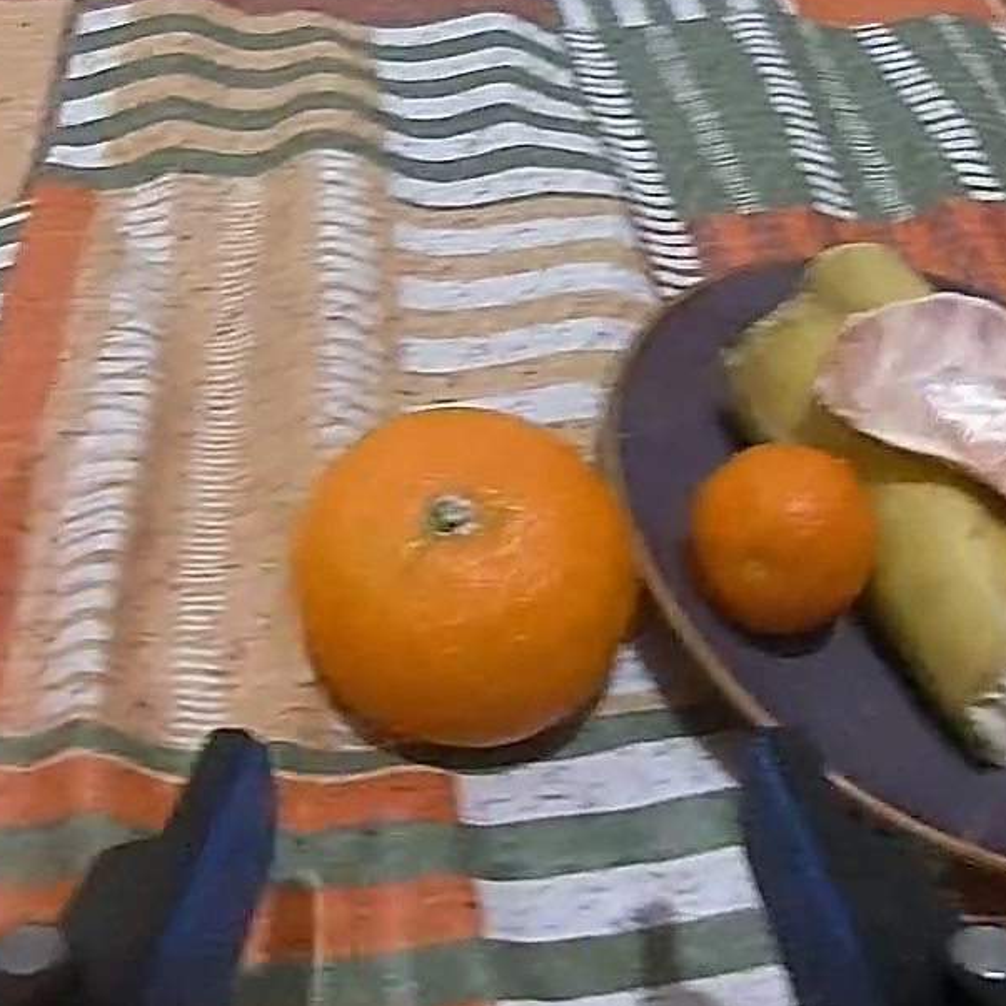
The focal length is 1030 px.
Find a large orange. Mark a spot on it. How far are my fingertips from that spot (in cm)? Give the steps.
Where the fingertips would meet: pixel (513, 756), depth ≈ 13.1 cm
Large orange: pixel (459, 563), depth ≈ 16.8 cm
Ahead = object depth - fingertip depth = 16.8 - 13.1 = 3.7 cm
Right of the fingertips ≈ -0.9 cm
Down from the fingertips ≈ -2.3 cm
Distance = sqrt(ahead^2 + right^2 + down^2) = sqrt(3.7^2 + (-0.9)^2 + (-2.3)^2) = 4.4 cm
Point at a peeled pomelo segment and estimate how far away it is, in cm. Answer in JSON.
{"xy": [960, 382], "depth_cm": 19.3}
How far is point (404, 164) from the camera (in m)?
0.31
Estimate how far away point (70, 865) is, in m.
0.16
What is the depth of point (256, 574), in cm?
20.7
